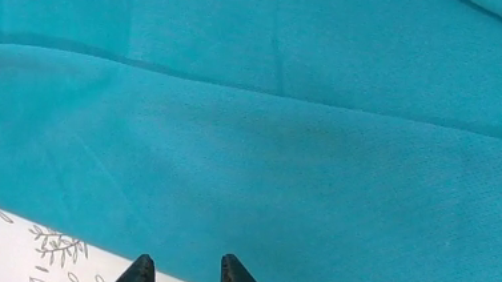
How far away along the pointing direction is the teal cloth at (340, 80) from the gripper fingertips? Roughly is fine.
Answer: about 8 cm
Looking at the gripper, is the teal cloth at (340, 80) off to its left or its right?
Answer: right
